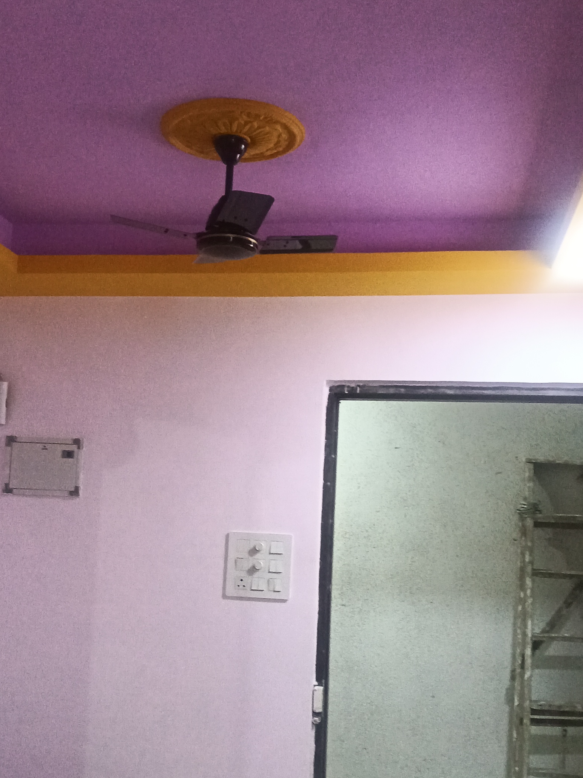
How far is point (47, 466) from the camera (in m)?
3.373
